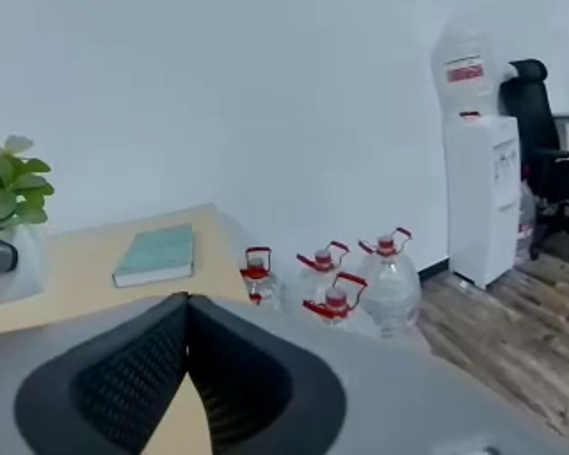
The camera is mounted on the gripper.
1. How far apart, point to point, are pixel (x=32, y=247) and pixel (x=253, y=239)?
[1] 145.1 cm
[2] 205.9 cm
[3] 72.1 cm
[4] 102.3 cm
4
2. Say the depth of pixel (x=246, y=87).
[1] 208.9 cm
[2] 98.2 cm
2
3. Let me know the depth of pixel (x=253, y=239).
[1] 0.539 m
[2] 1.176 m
2
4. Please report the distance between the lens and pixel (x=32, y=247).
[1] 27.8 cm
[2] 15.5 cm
2
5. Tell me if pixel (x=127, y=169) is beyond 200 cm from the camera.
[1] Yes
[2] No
2
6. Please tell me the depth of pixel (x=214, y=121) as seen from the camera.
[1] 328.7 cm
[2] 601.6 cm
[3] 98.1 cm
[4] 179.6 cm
3
